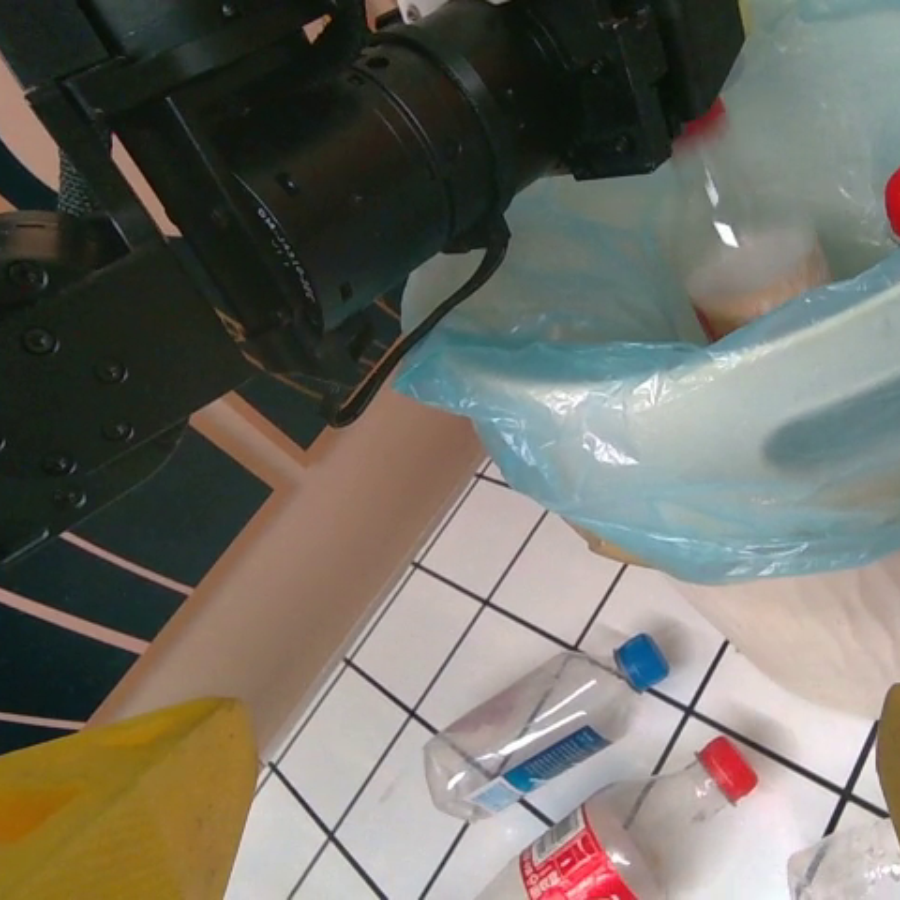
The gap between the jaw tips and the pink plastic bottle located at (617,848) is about 32.7 centimeters.
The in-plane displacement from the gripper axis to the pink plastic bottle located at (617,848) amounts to 3.4 centimeters to the right and 27.2 centimeters down.
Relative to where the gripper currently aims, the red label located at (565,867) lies 0.7 centimeters to the right and 27.3 centimeters down.
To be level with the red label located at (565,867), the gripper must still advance 16.9 centimeters.
